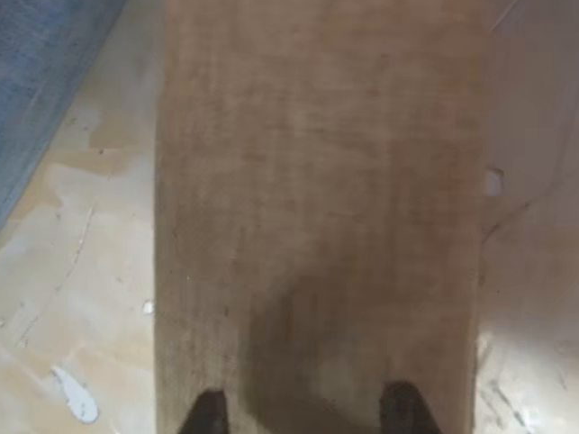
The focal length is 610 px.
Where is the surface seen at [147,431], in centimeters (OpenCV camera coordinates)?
(-3.6, 4.9, 16.8)

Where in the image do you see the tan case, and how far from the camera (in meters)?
(320,29), 0.098 meters

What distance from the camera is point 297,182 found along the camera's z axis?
0.102m

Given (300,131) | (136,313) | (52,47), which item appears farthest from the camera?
(136,313)

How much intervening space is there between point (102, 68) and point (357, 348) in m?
0.092

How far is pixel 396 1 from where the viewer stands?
0.096 metres

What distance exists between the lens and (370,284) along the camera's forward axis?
4.08 inches

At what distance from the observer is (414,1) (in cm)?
9.6

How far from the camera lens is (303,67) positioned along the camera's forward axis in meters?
0.099

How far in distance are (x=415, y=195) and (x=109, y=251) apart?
0.296ft

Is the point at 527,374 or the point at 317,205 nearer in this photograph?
the point at 317,205

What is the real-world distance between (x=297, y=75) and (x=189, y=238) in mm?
33

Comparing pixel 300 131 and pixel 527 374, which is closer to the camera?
pixel 300 131

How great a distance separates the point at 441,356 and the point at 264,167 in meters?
0.041

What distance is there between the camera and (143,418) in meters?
0.167

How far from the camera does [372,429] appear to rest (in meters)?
0.107

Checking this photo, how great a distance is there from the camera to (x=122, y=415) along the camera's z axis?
169 millimetres

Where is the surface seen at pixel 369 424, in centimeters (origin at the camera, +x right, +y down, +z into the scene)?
(1.3, 3.0, 10.7)
